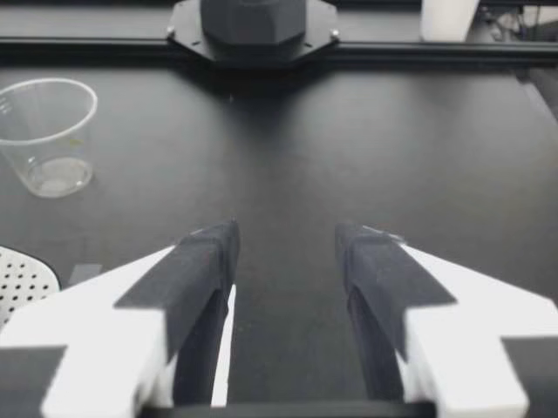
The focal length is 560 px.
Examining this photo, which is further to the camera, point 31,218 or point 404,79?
point 404,79

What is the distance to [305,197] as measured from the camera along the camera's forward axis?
1.554 ft

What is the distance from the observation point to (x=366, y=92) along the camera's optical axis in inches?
23.45

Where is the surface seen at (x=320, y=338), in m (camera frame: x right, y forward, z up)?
(0.016, 0.372, -0.089)

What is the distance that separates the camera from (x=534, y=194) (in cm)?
48.0

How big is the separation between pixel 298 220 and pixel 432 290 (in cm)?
37.7

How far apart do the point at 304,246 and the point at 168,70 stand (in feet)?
1.004

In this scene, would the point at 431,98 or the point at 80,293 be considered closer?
the point at 80,293

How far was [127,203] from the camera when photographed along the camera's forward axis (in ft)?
1.525

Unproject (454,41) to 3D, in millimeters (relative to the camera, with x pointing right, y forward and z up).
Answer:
(188, 663, 197)

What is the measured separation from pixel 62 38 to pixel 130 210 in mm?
297

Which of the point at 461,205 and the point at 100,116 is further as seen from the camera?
the point at 100,116

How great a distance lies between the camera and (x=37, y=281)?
0.360 m

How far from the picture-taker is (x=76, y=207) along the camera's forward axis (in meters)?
0.461

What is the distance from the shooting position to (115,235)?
43.8 cm

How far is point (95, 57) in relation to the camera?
0.641 m

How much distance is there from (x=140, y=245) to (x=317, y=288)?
142 mm
